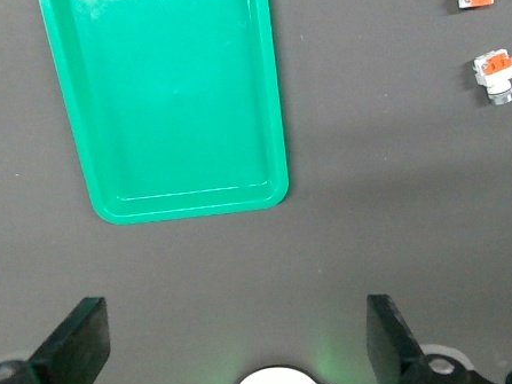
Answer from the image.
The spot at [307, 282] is 0.0 cm above the table.
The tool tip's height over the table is 43.4 cm.
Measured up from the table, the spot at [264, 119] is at 1.7 cm.
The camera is 57.2 cm above the table.
